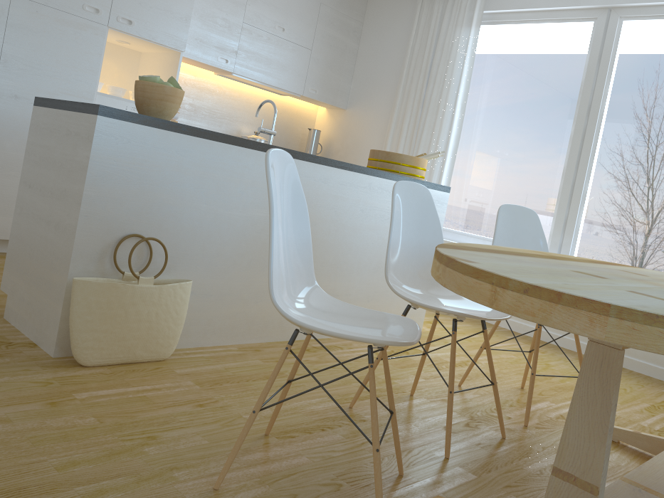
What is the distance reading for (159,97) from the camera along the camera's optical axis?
251 centimetres

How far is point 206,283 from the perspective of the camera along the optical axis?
9.16 ft

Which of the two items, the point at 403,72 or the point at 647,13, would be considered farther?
the point at 403,72

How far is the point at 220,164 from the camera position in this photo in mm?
2701

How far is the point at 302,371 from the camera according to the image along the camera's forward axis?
110 inches

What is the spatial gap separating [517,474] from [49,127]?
7.20ft

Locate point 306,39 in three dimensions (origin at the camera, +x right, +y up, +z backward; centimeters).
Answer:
(-23, 187, -550)

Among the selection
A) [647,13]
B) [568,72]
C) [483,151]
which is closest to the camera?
[647,13]

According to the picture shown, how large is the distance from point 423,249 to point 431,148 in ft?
9.17

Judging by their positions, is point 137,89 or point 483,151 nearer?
point 137,89

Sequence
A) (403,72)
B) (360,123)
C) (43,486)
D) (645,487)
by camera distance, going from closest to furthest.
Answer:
(43,486)
(645,487)
(403,72)
(360,123)

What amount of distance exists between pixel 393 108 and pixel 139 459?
438 cm

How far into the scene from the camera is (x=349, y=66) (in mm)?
5963

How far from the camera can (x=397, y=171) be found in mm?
3841

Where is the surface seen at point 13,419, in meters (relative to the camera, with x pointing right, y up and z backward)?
(-0.91, -0.48, -1.83)

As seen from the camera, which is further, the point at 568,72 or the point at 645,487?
the point at 568,72

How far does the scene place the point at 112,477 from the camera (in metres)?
1.63

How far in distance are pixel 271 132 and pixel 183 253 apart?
28.0 inches

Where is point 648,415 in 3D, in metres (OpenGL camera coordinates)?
(1.57, -0.82, -3.21)

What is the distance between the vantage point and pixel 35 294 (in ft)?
8.19

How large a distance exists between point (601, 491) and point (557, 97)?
382 cm

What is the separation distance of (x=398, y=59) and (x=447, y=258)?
4.62 meters

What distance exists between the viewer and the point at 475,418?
264cm
